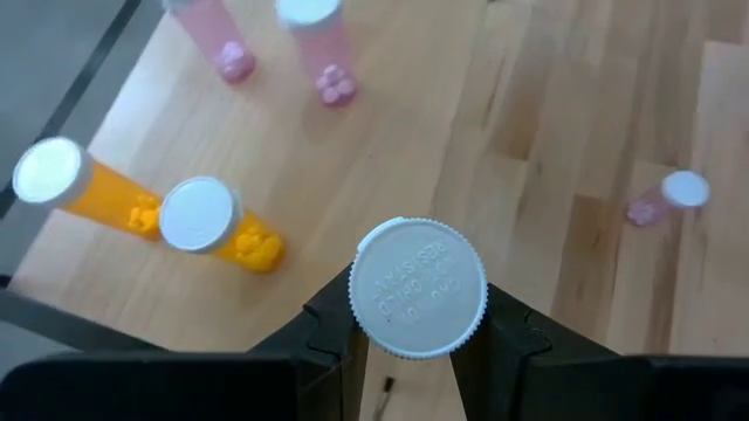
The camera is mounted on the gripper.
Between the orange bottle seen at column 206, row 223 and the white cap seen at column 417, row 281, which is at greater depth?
orange bottle

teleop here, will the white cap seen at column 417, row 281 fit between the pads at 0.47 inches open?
nope

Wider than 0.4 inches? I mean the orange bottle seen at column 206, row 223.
yep

